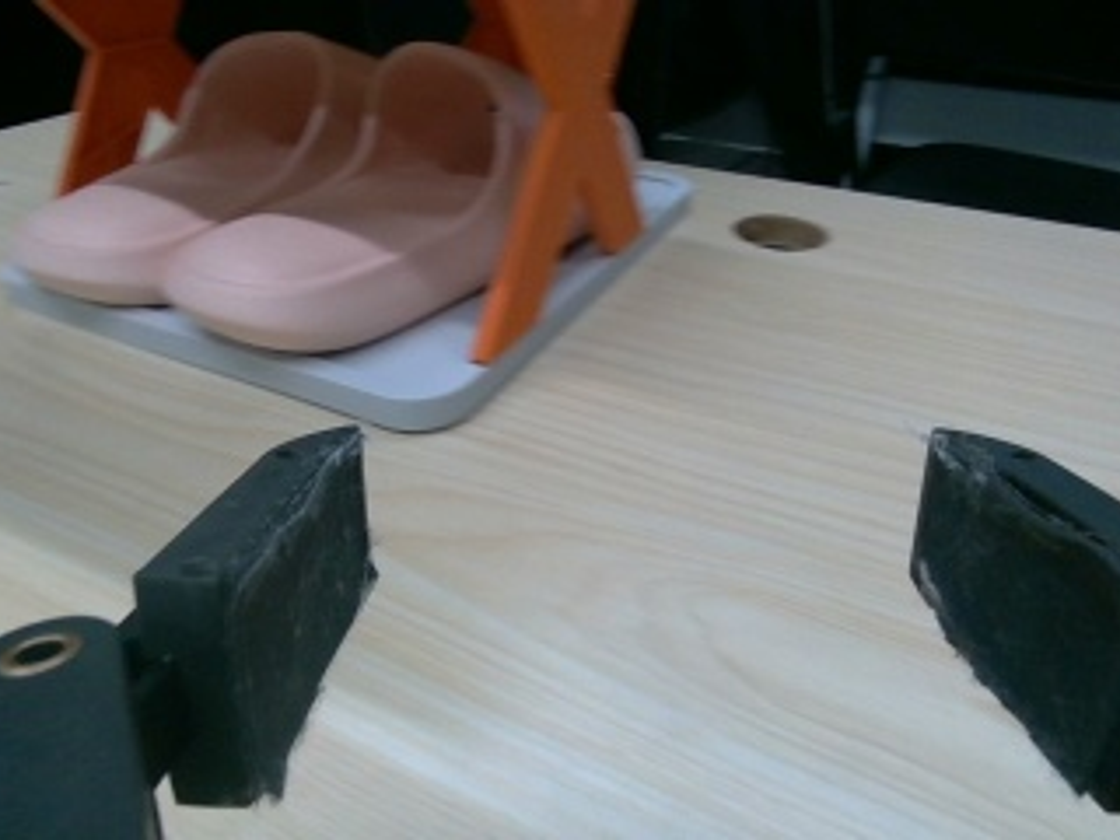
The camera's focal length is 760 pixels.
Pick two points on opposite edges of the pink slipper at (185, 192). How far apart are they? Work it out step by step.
True size ≈ 15.9 cm
Edge pixels: (72, 295), (345, 49)
Size in the image = sqrt((345 - 72)^2 + (295 - 49)^2) = 367 px
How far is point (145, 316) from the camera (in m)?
0.29
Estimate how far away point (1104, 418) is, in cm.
26.3
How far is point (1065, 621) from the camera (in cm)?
7.1
